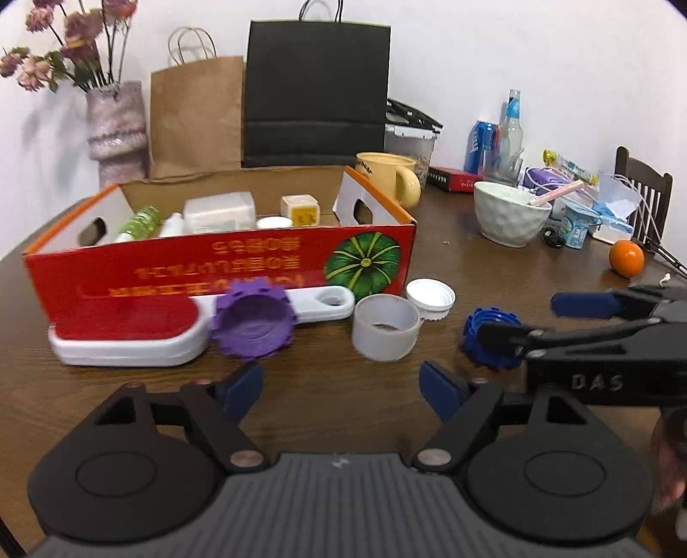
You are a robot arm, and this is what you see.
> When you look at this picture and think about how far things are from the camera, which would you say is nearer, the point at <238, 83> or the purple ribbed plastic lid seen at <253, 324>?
purple ribbed plastic lid seen at <253, 324>
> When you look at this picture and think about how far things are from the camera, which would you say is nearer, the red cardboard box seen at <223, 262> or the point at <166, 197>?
red cardboard box seen at <223, 262>
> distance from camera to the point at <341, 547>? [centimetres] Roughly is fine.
4
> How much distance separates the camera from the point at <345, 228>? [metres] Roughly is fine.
0.22
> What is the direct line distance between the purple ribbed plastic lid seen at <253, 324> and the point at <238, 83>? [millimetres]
520
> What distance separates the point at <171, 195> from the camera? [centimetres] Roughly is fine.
38
